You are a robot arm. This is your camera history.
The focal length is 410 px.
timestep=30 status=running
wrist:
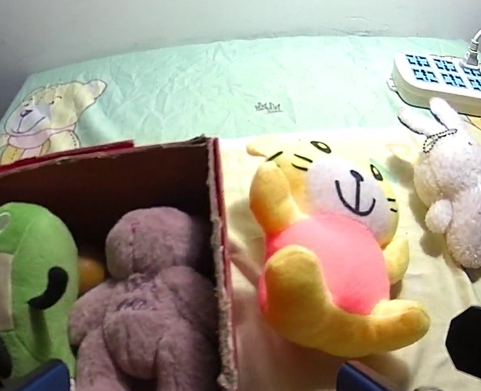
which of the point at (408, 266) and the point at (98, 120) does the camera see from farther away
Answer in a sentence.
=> The point at (98, 120) is the more distant one.
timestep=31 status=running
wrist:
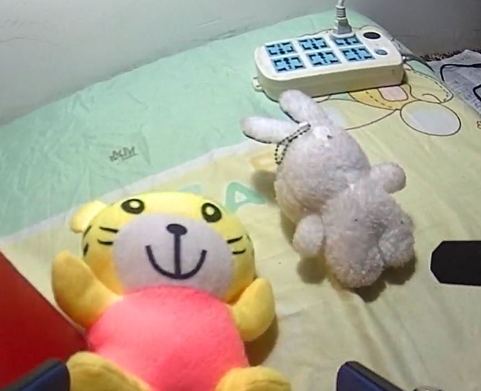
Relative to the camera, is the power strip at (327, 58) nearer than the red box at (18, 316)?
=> Nope.
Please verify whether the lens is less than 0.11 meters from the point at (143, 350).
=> Nope.
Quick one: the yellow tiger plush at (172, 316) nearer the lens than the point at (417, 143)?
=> Yep.
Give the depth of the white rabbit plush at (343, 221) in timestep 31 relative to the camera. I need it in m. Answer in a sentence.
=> It's roughly 0.282 meters from the lens.
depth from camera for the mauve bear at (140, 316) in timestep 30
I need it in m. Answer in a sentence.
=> That's 0.213 meters.
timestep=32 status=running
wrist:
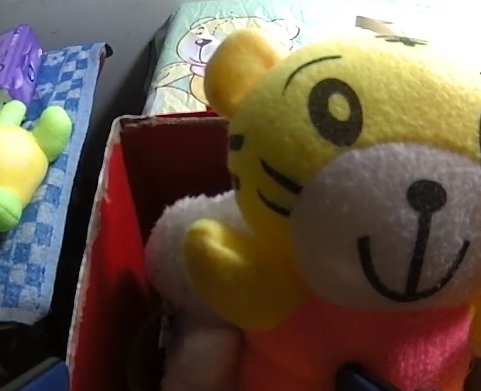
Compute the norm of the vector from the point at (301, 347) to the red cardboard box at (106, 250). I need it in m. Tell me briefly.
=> approx 0.107 meters
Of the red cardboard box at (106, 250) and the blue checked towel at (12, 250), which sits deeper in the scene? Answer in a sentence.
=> The blue checked towel is the farther one.
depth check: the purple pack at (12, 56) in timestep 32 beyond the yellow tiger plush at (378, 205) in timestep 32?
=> Yep.
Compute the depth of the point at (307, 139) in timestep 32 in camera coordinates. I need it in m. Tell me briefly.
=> About 0.111 meters from the camera.
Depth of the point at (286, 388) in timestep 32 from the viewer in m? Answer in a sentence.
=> The point at (286, 388) in timestep 32 sits about 0.130 meters away.
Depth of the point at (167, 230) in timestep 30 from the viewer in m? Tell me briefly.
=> Maybe 0.240 meters.
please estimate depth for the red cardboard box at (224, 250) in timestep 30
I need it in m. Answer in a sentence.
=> Its depth is about 0.199 meters.
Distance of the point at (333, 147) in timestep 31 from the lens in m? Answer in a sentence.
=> Its depth is about 0.300 meters.
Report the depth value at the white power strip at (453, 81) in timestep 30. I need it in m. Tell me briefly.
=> 0.484 meters from the camera.
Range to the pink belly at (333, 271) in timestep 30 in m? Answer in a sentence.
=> The pink belly at (333, 271) in timestep 30 sits about 0.255 meters away.
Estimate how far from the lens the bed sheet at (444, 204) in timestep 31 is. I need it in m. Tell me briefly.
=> Estimated at 0.335 meters.
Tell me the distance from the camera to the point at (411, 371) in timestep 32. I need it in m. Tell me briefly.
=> About 0.121 meters.
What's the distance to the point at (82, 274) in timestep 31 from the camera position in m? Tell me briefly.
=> Roughly 0.224 meters from the viewpoint.
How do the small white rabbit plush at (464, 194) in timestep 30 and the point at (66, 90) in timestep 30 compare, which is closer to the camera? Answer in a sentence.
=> The small white rabbit plush at (464, 194) in timestep 30 is in front.
